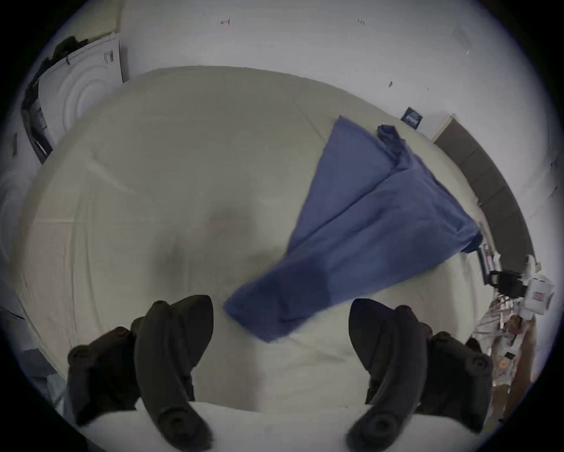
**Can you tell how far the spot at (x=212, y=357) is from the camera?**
It's 10.0 centimetres away.

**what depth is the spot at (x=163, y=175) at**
That's 16.0 centimetres.

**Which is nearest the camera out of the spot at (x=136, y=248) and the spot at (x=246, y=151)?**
I'd say the spot at (x=136, y=248).

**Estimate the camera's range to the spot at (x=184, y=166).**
I'd estimate 17.2 centimetres.

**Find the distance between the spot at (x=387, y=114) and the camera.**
It's 66.3 centimetres away.

